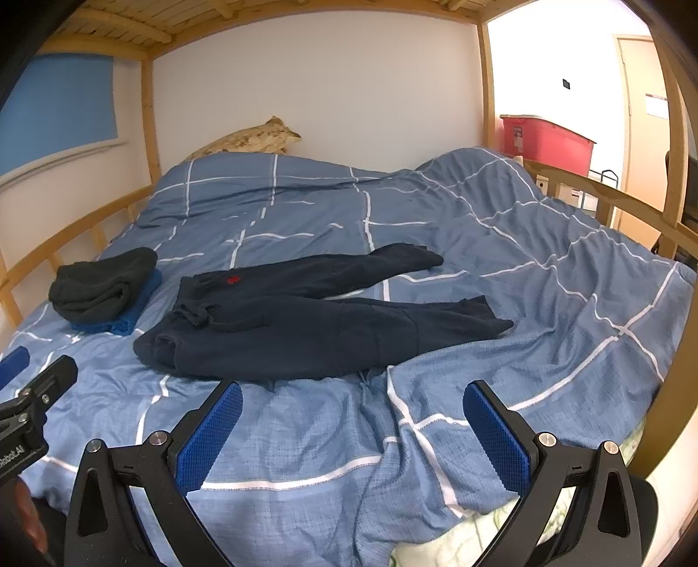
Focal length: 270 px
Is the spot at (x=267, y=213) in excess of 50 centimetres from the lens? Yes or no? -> Yes
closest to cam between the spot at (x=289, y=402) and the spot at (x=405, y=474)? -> The spot at (x=405, y=474)
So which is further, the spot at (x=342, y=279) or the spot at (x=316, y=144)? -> The spot at (x=316, y=144)
